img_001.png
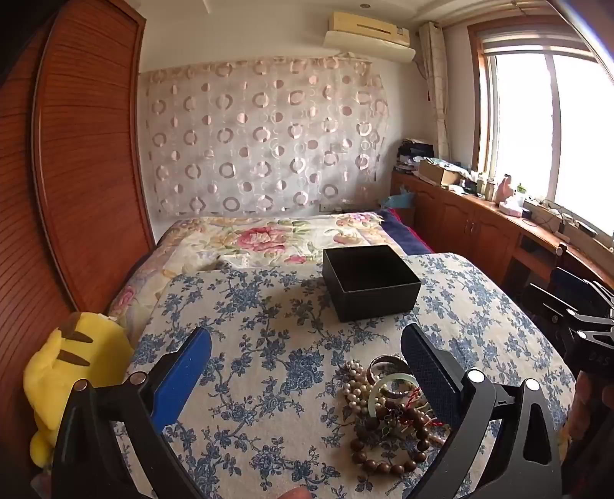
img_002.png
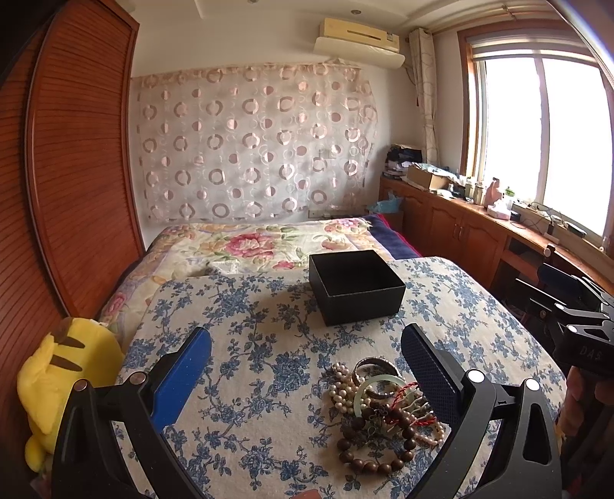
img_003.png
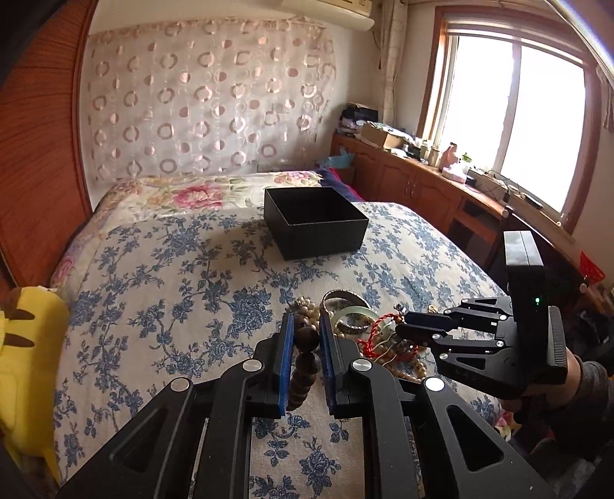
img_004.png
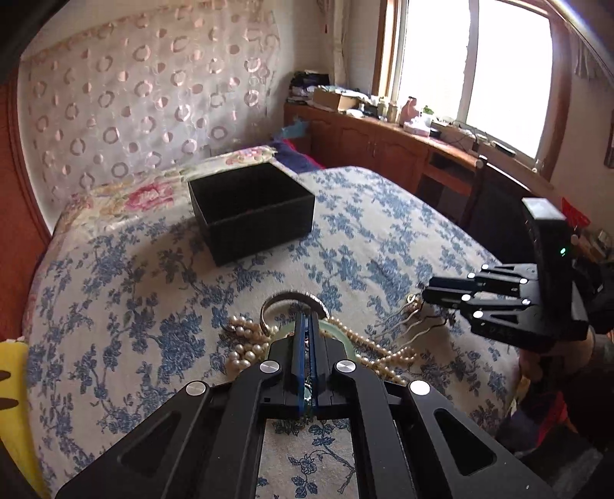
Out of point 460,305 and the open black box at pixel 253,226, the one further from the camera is the open black box at pixel 253,226.
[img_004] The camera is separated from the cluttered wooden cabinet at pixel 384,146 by 1.3m.
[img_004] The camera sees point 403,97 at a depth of 1.5m.
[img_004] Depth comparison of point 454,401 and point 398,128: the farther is point 398,128.
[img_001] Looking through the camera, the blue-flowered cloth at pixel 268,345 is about 0.3m away.
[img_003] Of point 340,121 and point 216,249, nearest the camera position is point 216,249.
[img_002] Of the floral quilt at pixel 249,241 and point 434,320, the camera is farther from the floral quilt at pixel 249,241.
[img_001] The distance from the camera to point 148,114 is 1.5m.
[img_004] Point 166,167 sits 1.7m from the camera.
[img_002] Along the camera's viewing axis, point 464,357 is 0.3m out.
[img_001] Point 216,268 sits 0.9m from the camera.
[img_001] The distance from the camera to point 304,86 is 1.7m.
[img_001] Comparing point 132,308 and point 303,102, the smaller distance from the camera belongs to point 132,308.
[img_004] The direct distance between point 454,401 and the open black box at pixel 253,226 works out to 0.3m.
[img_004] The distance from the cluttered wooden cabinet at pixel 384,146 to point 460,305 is 1.4m.
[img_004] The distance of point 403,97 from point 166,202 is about 1.9m.
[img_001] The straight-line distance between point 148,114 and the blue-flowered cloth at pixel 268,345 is 2.3m.
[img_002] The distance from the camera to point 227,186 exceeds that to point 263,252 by 0.8m.
